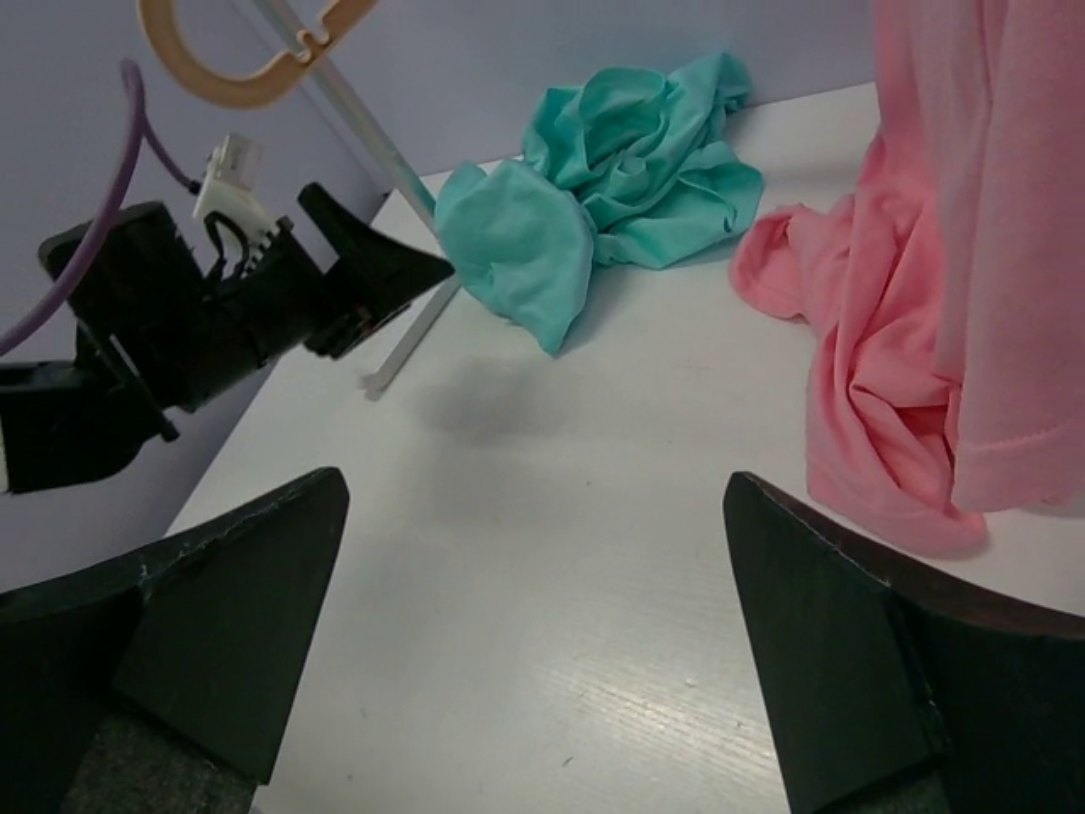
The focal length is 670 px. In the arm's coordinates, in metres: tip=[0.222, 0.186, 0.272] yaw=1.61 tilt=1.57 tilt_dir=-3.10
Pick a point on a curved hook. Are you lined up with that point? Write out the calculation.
Curved hook: pixel (231, 92)
Spot straight below the gripper: (813, 741)
Gap right in the image ≈ -0.161 m
Gap up in the image ≈ 0.266 m
Image right, in the arm's axes = (cos(yaw), sin(yaw)) = (cos(1.61), sin(1.61)) = (-0.039, 0.999)
Image up, in the arm's axes = (-sin(yaw), cos(yaw)) = (-0.999, -0.039)
Move = gap right × image right + gap up × image up = -0.161 × (-0.039, 0.999) + 0.266 × (-0.999, -0.039) = (-0.259, -0.171) m
Target = tip + move = (0.222, 0.186) + (-0.259, -0.171) = (-0.037, 0.015) m
Length of the move = √((-0.259)² + (-0.171)²) = 0.310 m
Lined up (within 0.02 m)? 0.310 ≥ 0.02, so no
